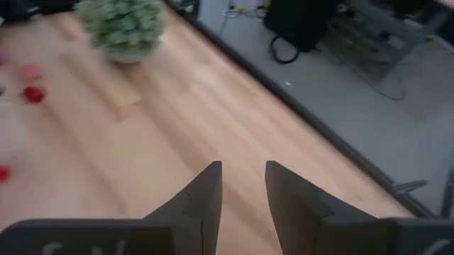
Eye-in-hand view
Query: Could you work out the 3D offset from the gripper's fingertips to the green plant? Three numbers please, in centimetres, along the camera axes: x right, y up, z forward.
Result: [-17.9, 19.2, 26.9]
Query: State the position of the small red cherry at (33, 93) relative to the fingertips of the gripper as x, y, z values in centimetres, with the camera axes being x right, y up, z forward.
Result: [-32.8, 7.7, 26.7]
